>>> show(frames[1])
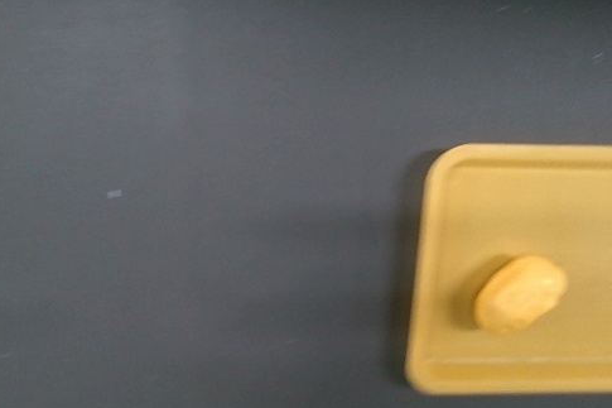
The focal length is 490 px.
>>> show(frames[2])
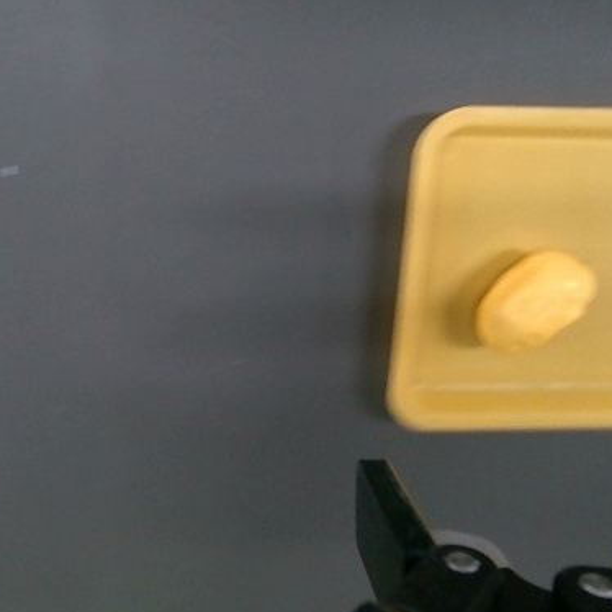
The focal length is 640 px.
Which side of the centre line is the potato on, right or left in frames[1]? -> right
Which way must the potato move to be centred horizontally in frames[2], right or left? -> left
